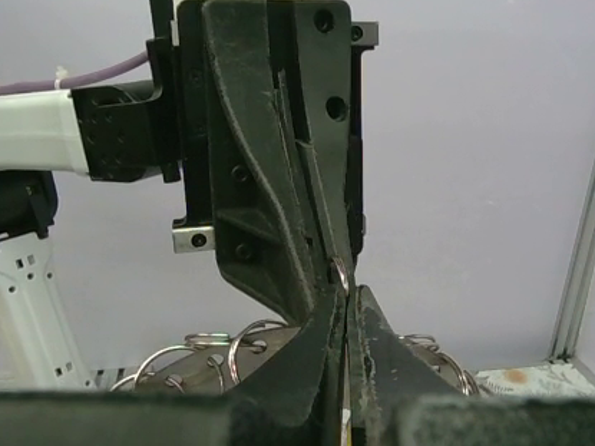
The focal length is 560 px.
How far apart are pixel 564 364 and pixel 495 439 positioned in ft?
3.42

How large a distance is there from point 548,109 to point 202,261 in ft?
1.90

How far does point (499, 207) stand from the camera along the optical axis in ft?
2.92

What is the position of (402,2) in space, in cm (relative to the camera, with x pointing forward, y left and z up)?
(75.7, -14.3, 30.2)

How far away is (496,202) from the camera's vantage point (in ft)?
2.91

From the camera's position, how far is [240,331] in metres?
0.90

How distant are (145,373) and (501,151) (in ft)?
2.13

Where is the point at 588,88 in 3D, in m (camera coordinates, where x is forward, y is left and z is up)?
(0.836, -0.455, 0.211)

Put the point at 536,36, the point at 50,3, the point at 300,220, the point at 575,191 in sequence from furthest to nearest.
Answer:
the point at 575,191 → the point at 536,36 → the point at 50,3 → the point at 300,220

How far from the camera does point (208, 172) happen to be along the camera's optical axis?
221 millimetres

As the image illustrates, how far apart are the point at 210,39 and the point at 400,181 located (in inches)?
26.96

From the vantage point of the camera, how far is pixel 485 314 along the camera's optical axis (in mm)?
961

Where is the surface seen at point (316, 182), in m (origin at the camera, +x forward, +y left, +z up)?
(0.177, -0.006, 0.013)

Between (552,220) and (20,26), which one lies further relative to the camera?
(552,220)

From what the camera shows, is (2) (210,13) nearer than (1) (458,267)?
Yes

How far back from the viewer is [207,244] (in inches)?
8.97

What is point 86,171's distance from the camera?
36.5 centimetres

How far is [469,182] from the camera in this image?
86.7 cm

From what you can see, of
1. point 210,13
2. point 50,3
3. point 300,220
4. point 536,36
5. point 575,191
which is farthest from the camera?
point 575,191

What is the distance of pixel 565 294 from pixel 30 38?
0.92m

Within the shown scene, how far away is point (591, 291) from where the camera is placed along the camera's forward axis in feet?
3.08

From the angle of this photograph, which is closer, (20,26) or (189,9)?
(189,9)

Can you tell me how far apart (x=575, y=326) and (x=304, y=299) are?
3.181 feet
